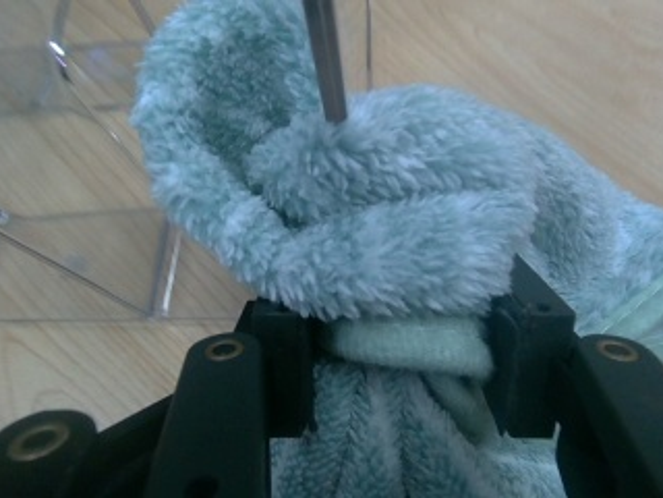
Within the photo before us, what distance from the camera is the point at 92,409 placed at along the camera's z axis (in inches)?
6.23

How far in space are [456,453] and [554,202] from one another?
0.227ft

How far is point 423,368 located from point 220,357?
3.8 cm

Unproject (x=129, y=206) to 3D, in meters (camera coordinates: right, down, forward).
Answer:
(-0.084, -0.018, 0.191)

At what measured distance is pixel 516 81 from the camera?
0.192 metres

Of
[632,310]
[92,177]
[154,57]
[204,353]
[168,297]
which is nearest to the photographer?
[204,353]

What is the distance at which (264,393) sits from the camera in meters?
0.063

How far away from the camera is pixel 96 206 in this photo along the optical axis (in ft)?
0.634

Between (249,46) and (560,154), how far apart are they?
0.080 m

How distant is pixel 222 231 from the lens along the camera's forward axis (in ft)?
0.291

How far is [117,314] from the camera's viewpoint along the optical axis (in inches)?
6.76

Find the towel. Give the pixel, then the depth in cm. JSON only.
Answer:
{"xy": [380, 208], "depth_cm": 8.8}

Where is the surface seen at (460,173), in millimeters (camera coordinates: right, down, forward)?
(26, -15, 88)

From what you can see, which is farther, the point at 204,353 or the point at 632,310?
the point at 632,310

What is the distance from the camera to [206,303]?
0.169 m

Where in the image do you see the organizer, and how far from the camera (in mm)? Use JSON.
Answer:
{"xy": [15, 156], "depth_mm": 211}

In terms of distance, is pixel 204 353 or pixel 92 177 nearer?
pixel 204 353

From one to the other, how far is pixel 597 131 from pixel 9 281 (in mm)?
244

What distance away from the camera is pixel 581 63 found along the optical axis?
0.192m
